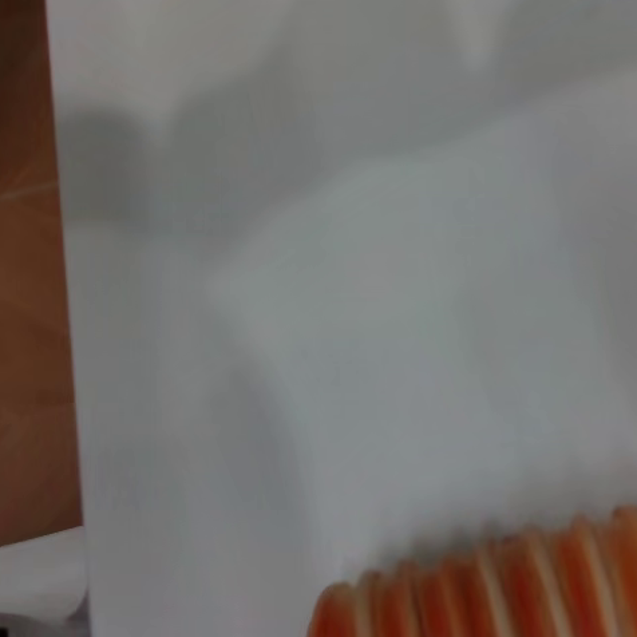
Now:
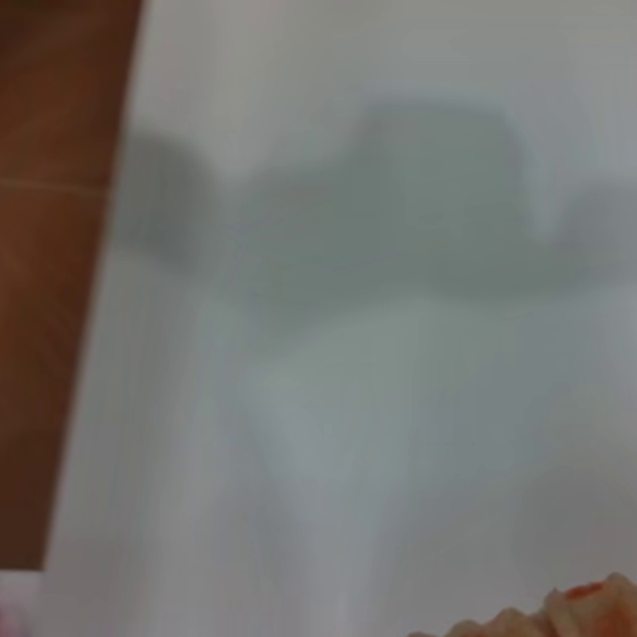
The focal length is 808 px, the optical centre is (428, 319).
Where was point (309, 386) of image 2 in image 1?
[252, 278]
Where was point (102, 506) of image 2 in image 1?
[112, 426]
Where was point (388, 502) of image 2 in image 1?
[342, 353]
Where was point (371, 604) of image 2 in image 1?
[345, 437]
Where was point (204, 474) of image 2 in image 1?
[184, 377]
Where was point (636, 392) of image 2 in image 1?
[548, 186]
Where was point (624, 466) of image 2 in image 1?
[547, 256]
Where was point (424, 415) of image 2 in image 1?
[357, 271]
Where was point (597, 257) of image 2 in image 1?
[489, 71]
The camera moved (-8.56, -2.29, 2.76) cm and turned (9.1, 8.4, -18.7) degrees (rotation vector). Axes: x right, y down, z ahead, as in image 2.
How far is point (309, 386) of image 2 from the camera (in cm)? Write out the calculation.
Same point in image 1: (252, 278)
Lens distortion: small
Corrected for the turn = (252, 278) rotated by (-9.1, -8.4, 18.7) degrees = (128, 329)
Disparity in x = 128 − 309 = -181 px
Pixels from centre = 128 − 428 = -300 px
Depth = (focal length × move right − pixels from centre × move ahead) / disparity = (808 × (-8.56) − (-300) × 2.76) / (-181) = (-6916.48 − (-828)) / (-181) = -6088.48 / (-181) = 33.6 cm
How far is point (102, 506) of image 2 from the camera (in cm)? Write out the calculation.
Same point in image 1: (112, 426)
Lens distortion: small
Corrected for the turn = (112, 426) rotated by (-9.1, -8.4, 18.7) degrees = (-84, 431)
Disparity in x = -84 − 102 = -186 px
Pixels from centre = -84 − 428 = -512 px
Depth = (focal length × move right − pixels from centre × move ahead) / disparity = (808 × (-8.56) − (-512) × 2.76) / (-186) = (-6916.48 − (-1413.12)) / (-186) = -5503.36 / (-186) = 29.6 cm
